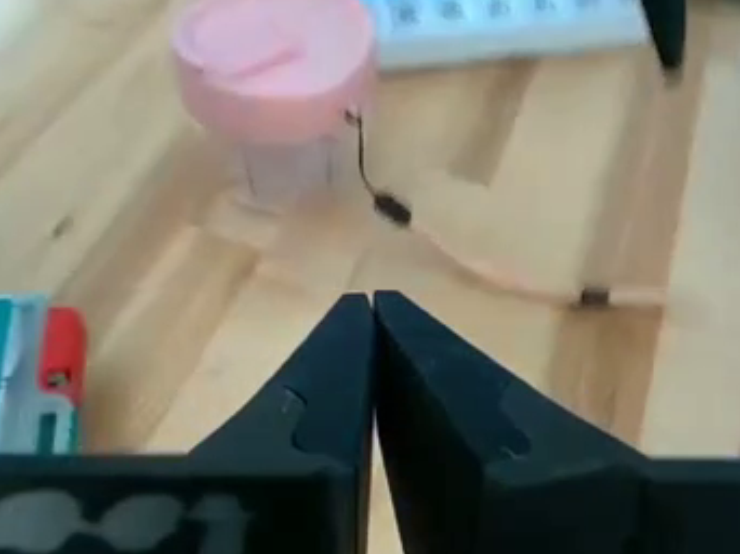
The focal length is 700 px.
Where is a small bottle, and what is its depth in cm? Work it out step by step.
Location: (275, 31)
Endpoints: (189, 109), (376, 72)
Span in the image = sqrt((376 - 189)^2 + (109 - 72)^2) = 191 px
Real span: about 8.4 cm
Distance = focal length * real span / span in the image = 700 * 8.4 / 191 = 30.8 cm
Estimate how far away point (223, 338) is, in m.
0.314
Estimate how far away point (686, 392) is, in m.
0.290
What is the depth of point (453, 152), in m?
0.381
